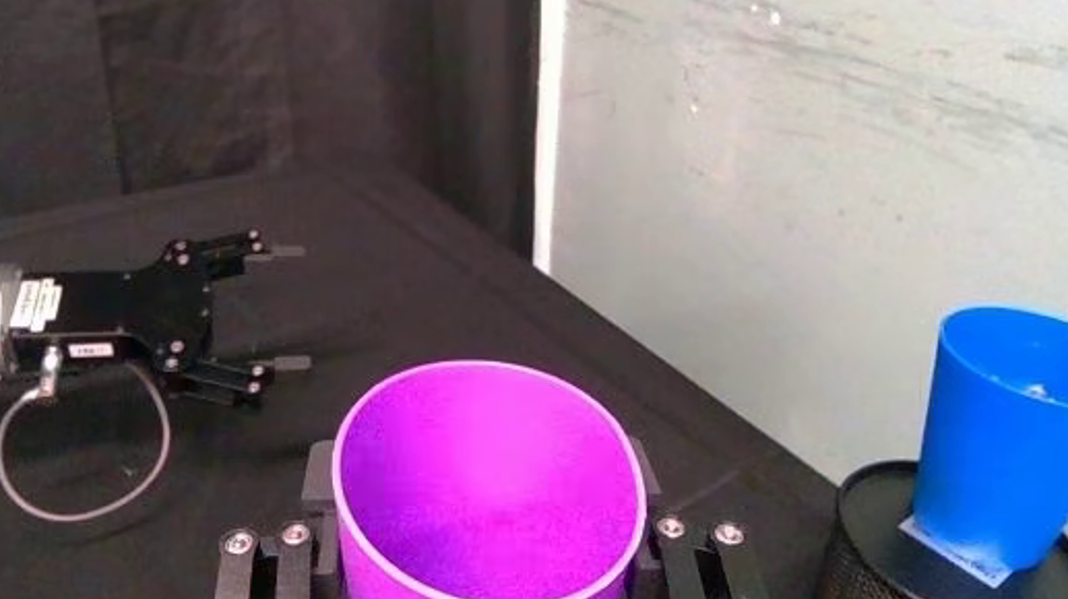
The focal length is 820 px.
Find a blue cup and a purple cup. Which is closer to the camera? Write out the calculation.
Blue cup: at (998, 471), depth ≈ 28.0 cm
Purple cup: at (488, 482), depth ≈ 16.7 cm
Depths: 16.7 < 28.0
Closer: purple cup
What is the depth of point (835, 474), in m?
0.79
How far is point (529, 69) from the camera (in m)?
1.06
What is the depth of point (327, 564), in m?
0.14
